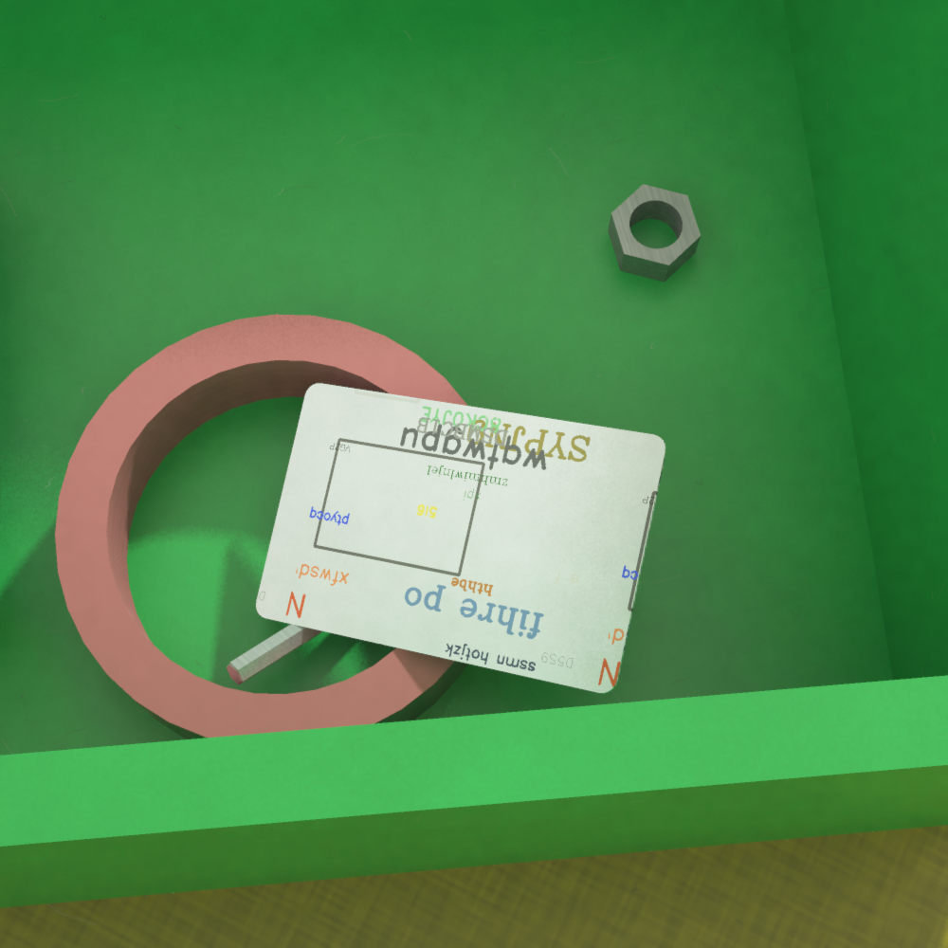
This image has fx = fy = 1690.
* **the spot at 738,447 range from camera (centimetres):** 40.1
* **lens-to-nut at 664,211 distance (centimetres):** 41.4
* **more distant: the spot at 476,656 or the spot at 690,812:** spot at 476,656
